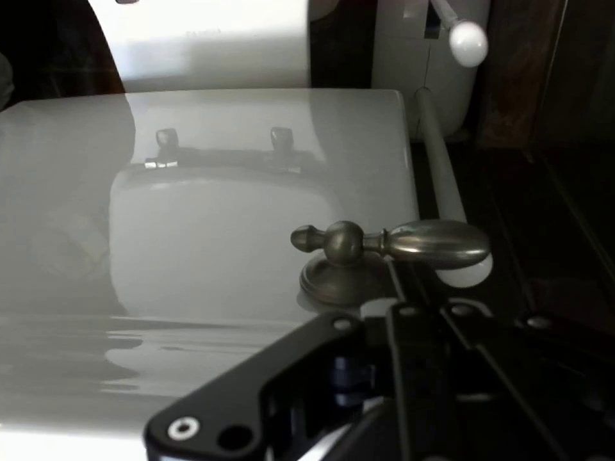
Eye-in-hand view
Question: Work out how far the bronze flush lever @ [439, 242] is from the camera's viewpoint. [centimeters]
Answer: ~19.9 cm

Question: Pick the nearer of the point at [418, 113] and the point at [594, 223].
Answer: the point at [594, 223]

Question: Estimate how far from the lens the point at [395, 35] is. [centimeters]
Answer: ~69.6 cm

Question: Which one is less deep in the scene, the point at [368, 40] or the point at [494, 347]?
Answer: the point at [494, 347]

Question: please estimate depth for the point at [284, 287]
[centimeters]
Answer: ~22.6 cm

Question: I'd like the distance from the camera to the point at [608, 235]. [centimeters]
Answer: ~50.3 cm

